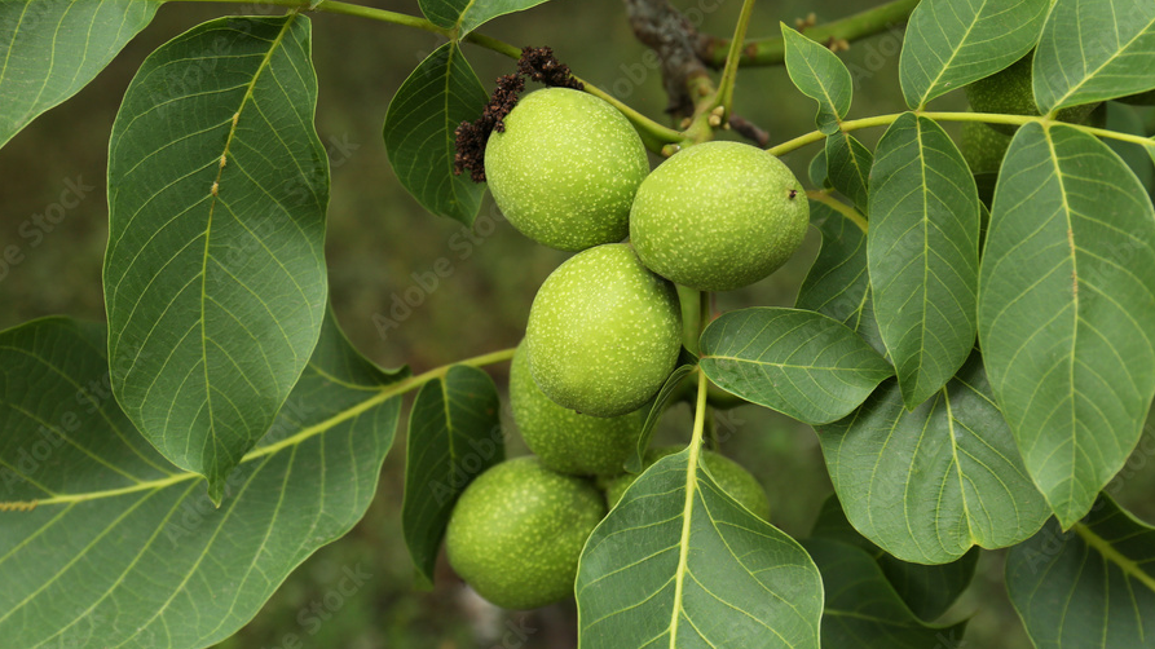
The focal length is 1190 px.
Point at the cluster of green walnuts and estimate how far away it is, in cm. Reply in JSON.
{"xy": [605, 323], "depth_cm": 30.7}
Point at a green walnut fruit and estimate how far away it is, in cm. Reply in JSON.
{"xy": [718, 216], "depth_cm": 29.6}
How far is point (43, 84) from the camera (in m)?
0.30
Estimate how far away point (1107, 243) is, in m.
0.27
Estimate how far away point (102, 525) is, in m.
0.37
